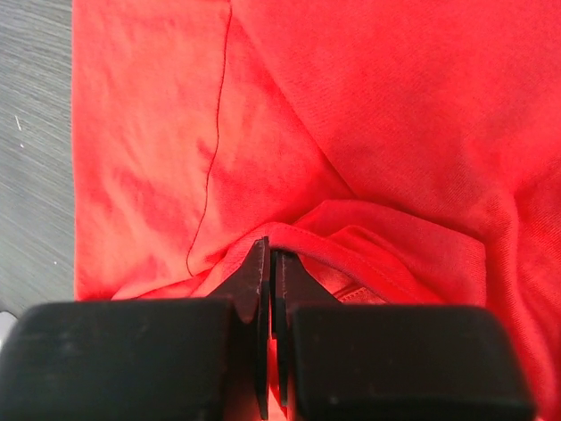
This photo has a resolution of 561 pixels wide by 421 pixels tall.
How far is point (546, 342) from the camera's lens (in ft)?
0.412

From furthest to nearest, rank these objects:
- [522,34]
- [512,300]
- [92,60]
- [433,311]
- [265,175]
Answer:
[92,60] → [265,175] → [512,300] → [522,34] → [433,311]

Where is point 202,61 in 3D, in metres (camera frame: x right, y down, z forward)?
(-0.035, -0.068, 0.158)

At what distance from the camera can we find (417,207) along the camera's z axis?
0.424ft

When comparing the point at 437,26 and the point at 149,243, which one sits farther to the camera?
the point at 149,243

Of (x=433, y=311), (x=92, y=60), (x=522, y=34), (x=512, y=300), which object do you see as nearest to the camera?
(x=433, y=311)

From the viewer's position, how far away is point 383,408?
0.095 feet

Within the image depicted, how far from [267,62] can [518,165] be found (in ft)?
0.321

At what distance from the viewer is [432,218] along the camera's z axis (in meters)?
0.129

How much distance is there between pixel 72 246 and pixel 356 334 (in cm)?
30.1

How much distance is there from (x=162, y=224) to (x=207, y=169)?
0.047m

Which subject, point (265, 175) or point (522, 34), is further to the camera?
point (265, 175)

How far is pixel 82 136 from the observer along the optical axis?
213 mm

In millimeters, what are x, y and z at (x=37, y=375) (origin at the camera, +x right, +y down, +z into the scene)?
(-21, 14, 30)

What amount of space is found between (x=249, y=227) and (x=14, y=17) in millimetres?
201

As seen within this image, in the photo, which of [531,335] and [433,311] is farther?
[531,335]

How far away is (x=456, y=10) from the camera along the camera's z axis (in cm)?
10.5

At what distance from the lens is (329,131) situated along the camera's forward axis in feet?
0.442

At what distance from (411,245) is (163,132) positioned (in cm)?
13.5

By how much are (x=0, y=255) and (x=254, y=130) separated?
34.0 cm

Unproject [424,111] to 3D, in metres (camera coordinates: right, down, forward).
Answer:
(0.050, -0.034, 0.120)

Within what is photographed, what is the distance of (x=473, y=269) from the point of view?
4.82 inches

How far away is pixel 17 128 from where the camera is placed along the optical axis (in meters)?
0.257
